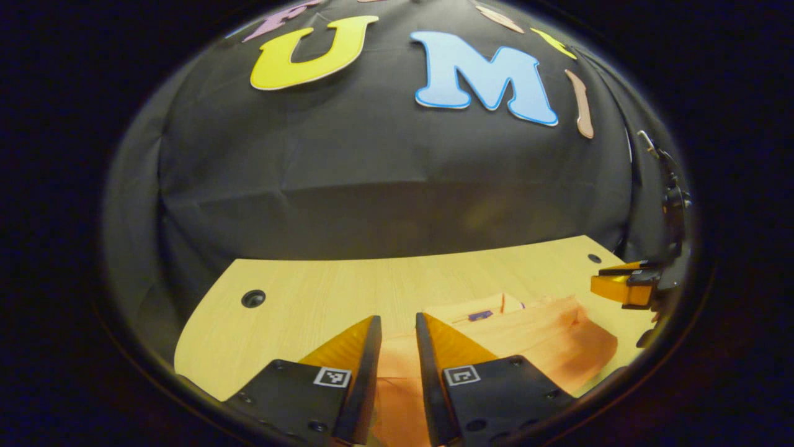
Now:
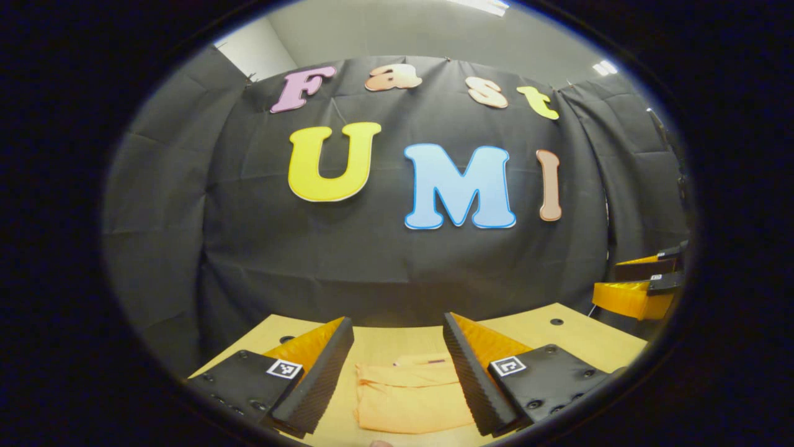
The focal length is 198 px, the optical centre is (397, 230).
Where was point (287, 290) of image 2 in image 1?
[249, 219]
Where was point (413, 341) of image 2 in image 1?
[434, 275]
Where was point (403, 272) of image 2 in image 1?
[416, 170]
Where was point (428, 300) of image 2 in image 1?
[452, 215]
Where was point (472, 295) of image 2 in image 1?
[507, 210]
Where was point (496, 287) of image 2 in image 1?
[534, 203]
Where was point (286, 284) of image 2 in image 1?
[246, 211]
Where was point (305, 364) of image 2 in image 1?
on the gripper
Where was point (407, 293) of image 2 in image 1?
[423, 204]
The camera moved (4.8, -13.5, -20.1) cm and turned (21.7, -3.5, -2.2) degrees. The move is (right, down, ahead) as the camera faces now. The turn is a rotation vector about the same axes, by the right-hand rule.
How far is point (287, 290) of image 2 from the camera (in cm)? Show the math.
Same point in image 1: (249, 219)
Lens distortion: too large to triangulate
Estimated depth: about 59.9 cm
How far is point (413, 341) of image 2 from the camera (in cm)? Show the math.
Same point in image 1: (434, 275)
Lens distortion: too large to triangulate
Estimated depth: about 51.1 cm
